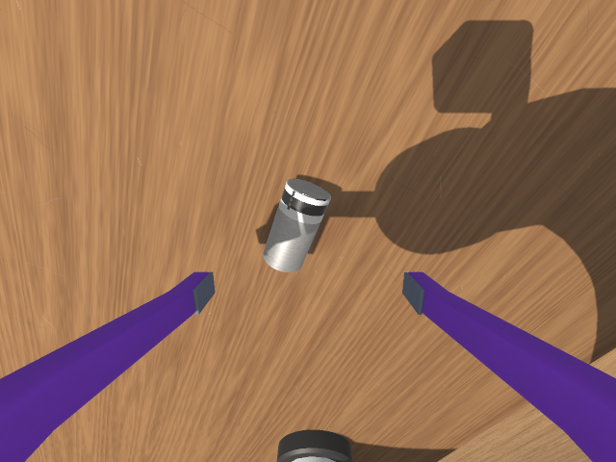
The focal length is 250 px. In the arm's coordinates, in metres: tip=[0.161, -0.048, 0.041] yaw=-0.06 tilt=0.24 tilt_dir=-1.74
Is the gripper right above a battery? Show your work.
Battery: pixel (295, 224)
Going straight down, the gripper lands at: (310, 236)
Gap right in the picture ≈ -0.006 m
Gap up in the picture ≈ 0.022 m
Picture right, in the arm's axes = (cos(yaw), sin(yaw)) = (cos(-0.06), sin(-0.06)) = (0.998, -0.060)
Picture up, in the arm's axes = (-sin(yaw), cos(yaw)) = (0.060, 0.998)
Move = gap right · picture right + gap up · picture up = -0.006 · (0.998, -0.060) + 0.022 · (0.060, 0.998) = (-0.005, 0.022) m
New position = tip + move = (0.161, -0.048) + (-0.005, 0.022) = (0.156, -0.026) m
Distance to move = √((-0.005)² + 0.022²) = 0.023 m
Lined up (within 0.02 m)? 0.023 ≥ 0.02, so no
